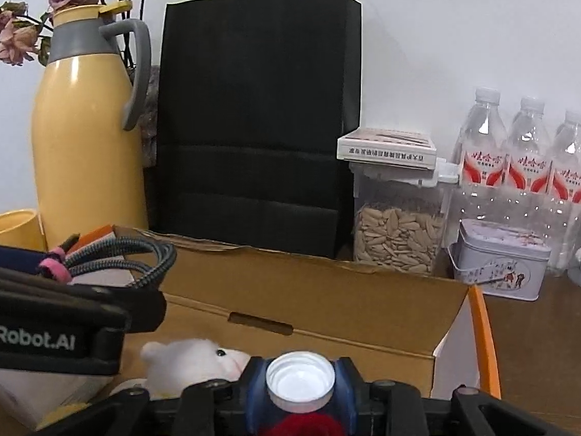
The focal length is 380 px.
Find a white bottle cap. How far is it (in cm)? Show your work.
Location: (298, 379)
Opposite edges: (300, 351), (300, 413)
Apparent size = 413 - 351 = 62 px
Physical size ≈ 2.2 cm
Distance from the camera = focal length · physical size / apparent size = 380 · 2.2 / 62 = 13.5 cm
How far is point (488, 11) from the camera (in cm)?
36.7
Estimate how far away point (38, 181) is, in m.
0.36
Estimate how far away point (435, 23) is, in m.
0.40
